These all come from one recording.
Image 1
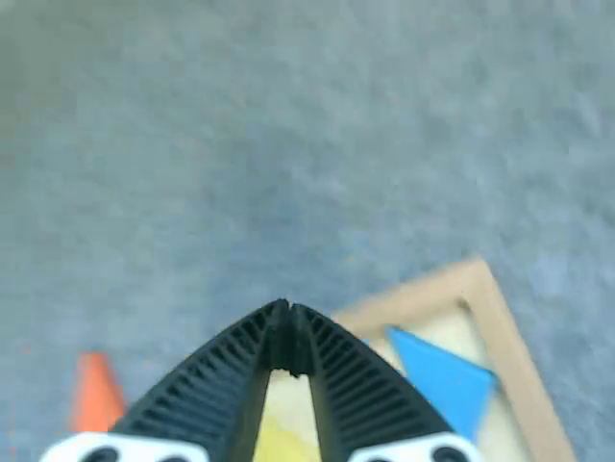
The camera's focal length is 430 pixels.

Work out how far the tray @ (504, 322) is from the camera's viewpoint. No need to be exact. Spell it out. thirteen centimetres
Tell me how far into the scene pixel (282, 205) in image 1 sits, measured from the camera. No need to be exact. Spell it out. eighteen centimetres
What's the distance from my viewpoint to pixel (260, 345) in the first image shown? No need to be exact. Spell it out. ten centimetres
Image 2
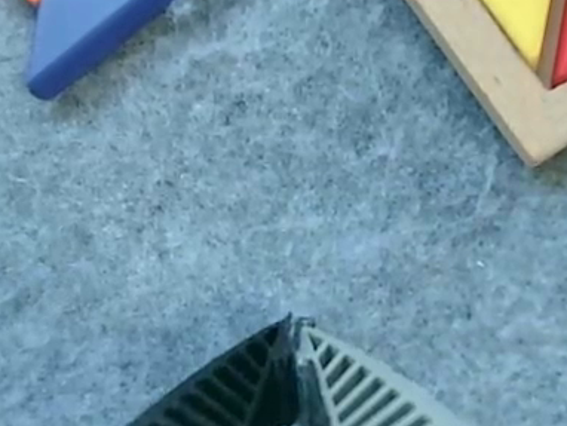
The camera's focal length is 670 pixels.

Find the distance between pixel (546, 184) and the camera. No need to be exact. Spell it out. twelve centimetres
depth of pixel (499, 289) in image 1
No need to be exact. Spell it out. fourteen centimetres
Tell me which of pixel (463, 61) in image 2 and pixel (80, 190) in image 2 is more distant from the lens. pixel (80, 190) in image 2
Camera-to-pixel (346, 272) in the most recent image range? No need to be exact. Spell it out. thirteen centimetres
